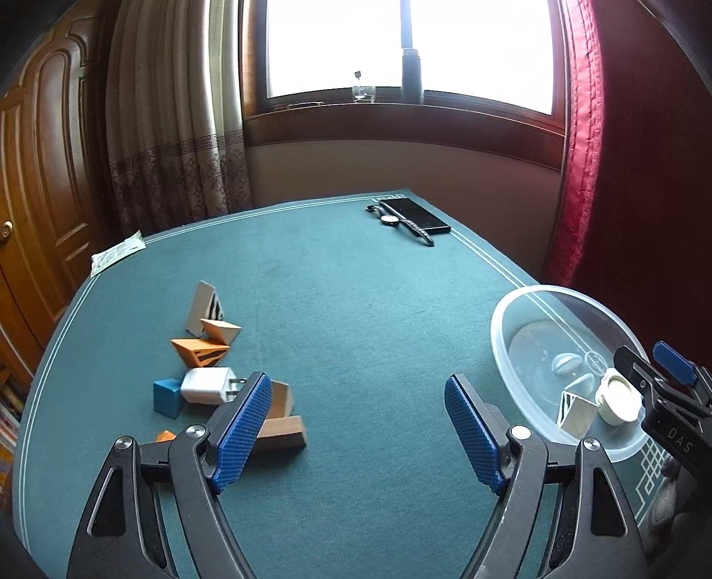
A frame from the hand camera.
Depth estimate for pixel 219,229, please.
(A) 99 cm (B) 47 cm
B
Give me the depth of pixel 265,337.
(A) 26 cm (B) 14 cm
A
Give the depth of pixel 222,307 relative to the camera.
(A) 30 cm (B) 3 cm (C) 14 cm (D) 7 cm
A
Which is closer to where the photo was taken from, pixel 269,519 or pixel 228,474?
(A) pixel 269,519 (B) pixel 228,474
B
